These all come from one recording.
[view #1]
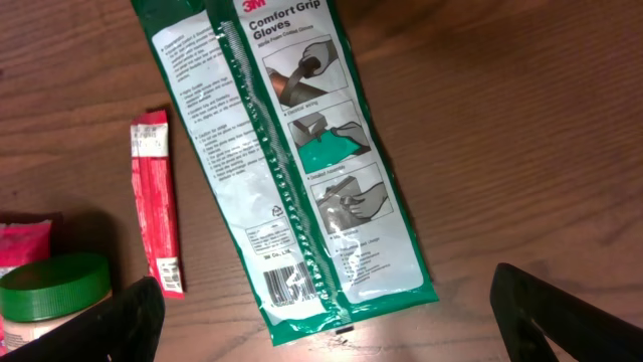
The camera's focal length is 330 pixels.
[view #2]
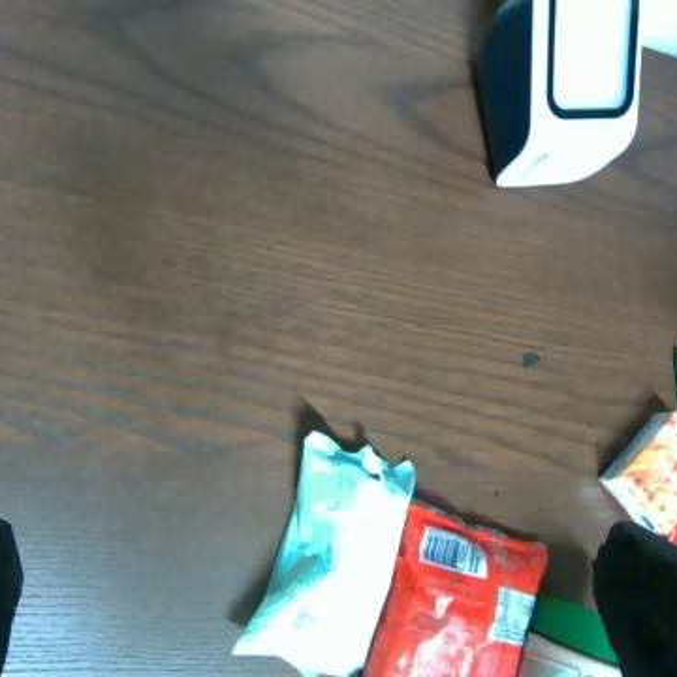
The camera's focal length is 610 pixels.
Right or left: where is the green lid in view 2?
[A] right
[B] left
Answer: [A] right
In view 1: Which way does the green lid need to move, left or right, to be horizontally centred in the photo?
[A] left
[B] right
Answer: [B] right
